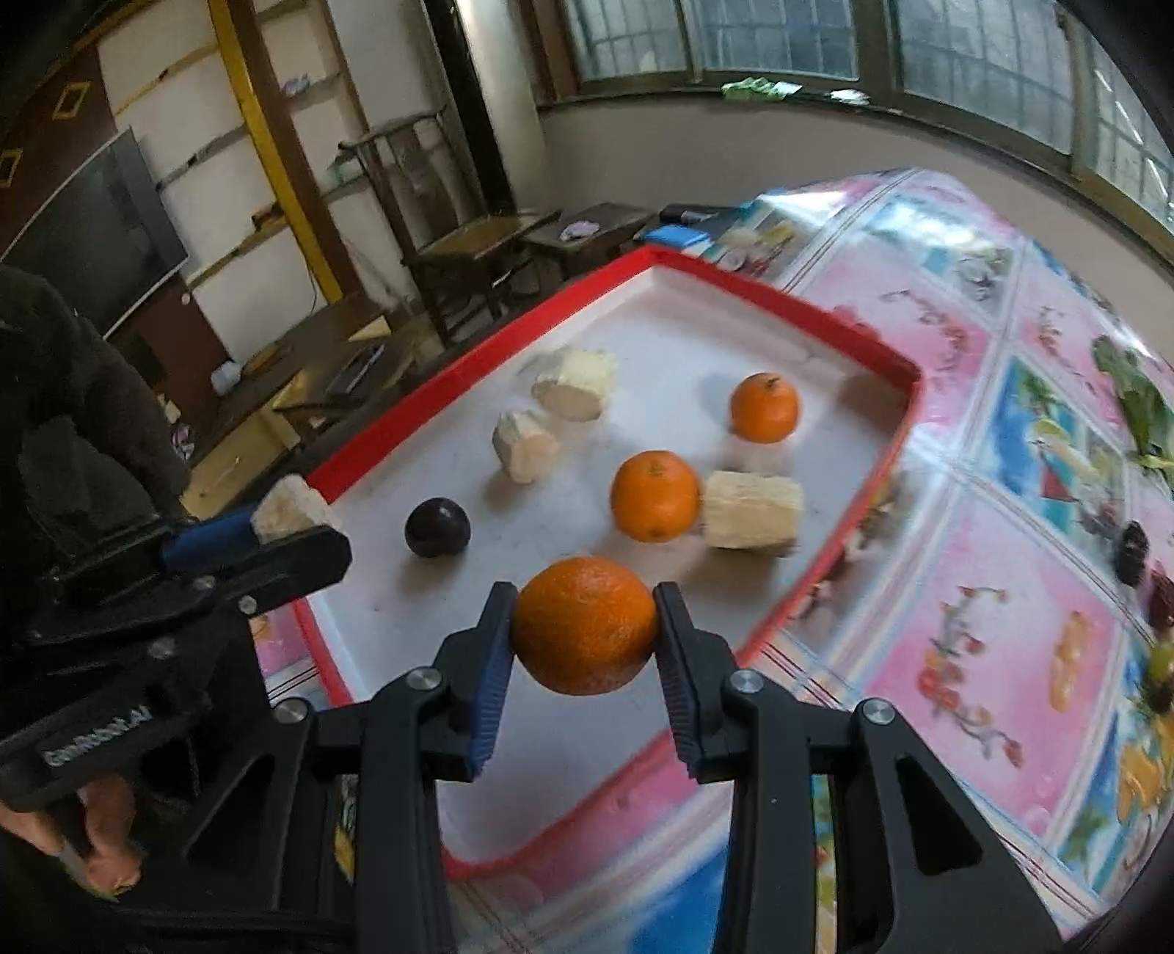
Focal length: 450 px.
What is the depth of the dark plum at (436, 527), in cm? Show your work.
True size ~ 2.6 cm
Edge pixels: (433, 497), (440, 557)
Size in pixels = sqrt((440 - 433)**2 + (557 - 497)**2) = 60 px
Distance from the camera = focal length * true size / size in pixels = 450 * 2.6 / 60 = 19.5 cm
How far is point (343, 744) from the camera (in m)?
0.063
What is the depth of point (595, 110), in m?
1.283
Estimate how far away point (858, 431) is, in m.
0.195
